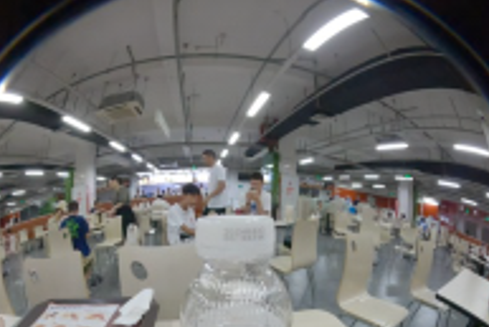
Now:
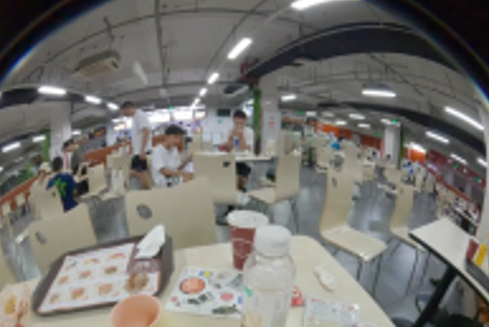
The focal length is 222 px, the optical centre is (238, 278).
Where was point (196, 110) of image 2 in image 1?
[218, 172]
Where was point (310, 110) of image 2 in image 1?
[327, 174]
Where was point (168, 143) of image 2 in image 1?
[185, 202]
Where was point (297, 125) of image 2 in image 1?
[315, 191]
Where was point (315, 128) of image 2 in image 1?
[332, 193]
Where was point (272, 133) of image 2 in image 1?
[290, 198]
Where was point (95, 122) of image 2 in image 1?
[119, 172]
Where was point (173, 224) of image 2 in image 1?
[169, 289]
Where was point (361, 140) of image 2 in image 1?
[376, 202]
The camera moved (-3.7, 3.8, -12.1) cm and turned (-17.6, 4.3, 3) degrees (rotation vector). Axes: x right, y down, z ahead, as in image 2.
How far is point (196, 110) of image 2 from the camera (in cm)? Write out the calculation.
Match in image 1: (218, 172)
Lens distortion: too large to triangulate
Estimated depth ≈ 567.8 cm
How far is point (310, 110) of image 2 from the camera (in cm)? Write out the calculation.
Match in image 1: (327, 174)
Lens distortion: too large to triangulate
Estimated depth ≈ 582.7 cm
